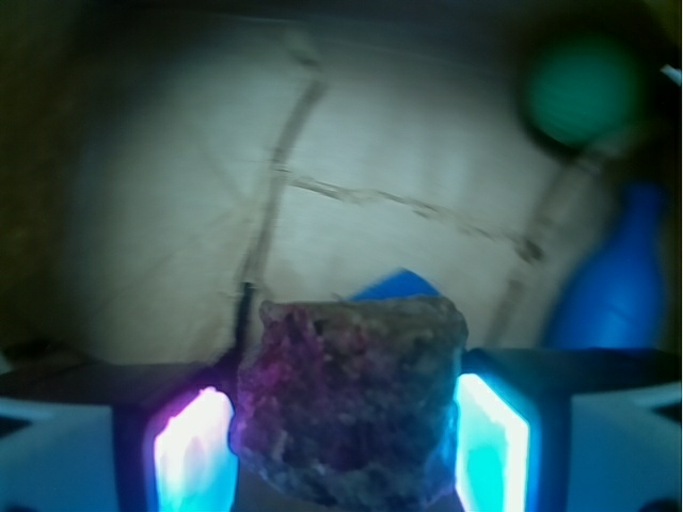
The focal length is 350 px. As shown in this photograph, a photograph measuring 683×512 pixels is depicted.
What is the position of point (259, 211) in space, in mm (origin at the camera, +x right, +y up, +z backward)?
(-26, 20, -144)

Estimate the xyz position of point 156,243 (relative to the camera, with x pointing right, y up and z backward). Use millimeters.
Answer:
(-71, 7, -146)

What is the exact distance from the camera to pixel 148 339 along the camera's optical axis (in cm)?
14.8

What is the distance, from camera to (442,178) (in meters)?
0.142

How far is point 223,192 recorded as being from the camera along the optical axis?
0.144 m

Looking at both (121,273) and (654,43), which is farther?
(121,273)

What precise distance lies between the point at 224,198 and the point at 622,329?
158 mm

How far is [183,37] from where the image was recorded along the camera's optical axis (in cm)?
14.1

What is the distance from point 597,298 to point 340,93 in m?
0.125

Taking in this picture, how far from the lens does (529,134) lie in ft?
0.457

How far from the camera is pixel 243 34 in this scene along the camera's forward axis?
140mm

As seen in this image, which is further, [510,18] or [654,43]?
[510,18]

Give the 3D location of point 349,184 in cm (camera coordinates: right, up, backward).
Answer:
(1.0, 3.1, -14.3)

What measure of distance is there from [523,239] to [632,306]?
0.149 feet

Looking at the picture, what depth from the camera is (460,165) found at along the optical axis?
0.463 feet

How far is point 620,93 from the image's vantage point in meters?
0.112

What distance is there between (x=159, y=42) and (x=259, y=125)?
0.187ft

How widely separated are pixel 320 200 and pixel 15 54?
12.6cm

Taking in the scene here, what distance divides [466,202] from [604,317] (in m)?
0.066

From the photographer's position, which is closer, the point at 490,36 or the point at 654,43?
the point at 654,43

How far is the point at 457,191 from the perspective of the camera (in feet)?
0.465
